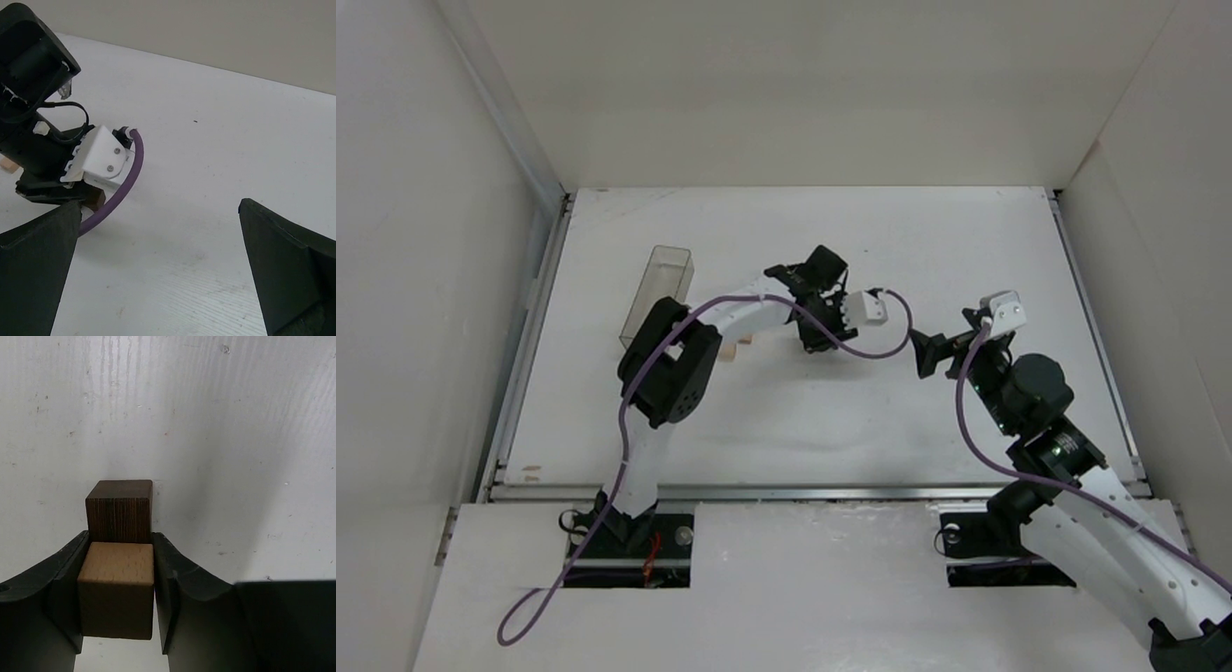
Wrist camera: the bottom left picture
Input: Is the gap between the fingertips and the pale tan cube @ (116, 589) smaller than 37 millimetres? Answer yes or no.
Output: No
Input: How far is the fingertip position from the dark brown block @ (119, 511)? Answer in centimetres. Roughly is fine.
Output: The fingertips are 3 centimetres from the dark brown block @ (119, 511).
